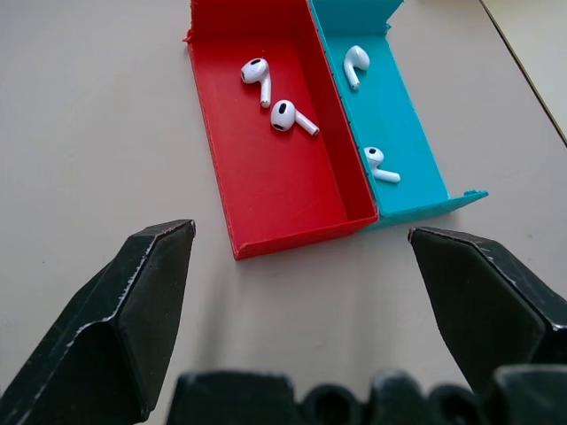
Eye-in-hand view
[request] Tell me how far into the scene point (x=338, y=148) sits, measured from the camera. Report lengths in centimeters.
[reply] About 20.3 cm.
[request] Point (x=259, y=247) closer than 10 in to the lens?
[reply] Yep
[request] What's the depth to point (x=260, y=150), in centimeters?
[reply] The depth is 21.1 cm.
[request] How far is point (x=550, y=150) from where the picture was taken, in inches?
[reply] Roughly 10.6 in.
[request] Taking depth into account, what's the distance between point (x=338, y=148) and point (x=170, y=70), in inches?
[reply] 4.6 in or so.
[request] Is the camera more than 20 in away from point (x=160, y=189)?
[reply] Nope
